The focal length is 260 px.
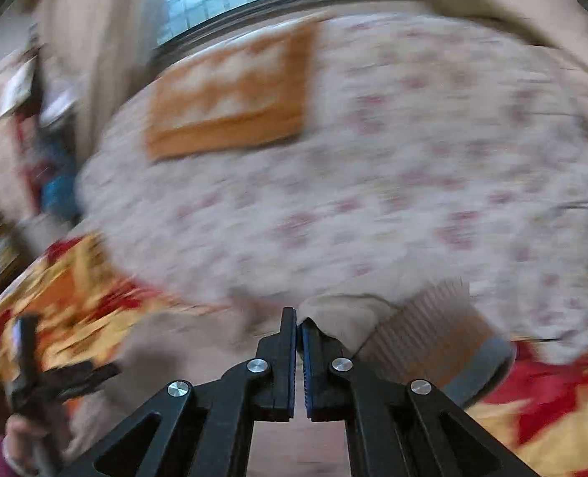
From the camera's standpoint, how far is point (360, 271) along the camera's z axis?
364 millimetres

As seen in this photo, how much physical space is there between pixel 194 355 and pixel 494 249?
487mm

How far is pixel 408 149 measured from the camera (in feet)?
1.094

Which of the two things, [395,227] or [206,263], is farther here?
[206,263]

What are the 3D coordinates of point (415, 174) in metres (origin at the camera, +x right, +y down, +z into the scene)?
(0.180, -0.096, 0.343)

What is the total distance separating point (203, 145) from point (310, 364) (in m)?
0.461

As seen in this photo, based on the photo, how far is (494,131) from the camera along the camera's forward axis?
0.269m

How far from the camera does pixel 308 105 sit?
35.9 cm

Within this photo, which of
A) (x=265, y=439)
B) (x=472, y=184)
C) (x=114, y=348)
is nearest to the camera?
(x=265, y=439)

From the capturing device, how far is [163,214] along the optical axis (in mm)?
527

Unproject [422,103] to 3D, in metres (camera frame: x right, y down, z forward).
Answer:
(0.184, -0.197, 0.300)

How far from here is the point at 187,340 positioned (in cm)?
38.2

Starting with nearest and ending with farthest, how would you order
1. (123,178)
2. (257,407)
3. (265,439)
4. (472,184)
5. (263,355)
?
1. (257,407)
2. (263,355)
3. (265,439)
4. (472,184)
5. (123,178)

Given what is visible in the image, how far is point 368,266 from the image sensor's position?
0.360 metres

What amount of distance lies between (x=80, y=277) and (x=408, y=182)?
79.6cm

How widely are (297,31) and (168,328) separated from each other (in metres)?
0.571

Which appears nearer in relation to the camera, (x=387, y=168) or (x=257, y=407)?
(x=257, y=407)

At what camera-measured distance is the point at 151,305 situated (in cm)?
50.1

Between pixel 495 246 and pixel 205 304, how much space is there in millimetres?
522

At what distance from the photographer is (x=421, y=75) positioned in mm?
286

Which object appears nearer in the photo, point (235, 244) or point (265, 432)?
point (265, 432)

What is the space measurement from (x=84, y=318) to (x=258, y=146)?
59.8cm

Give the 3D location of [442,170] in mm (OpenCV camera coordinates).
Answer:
(220, -102, 325)
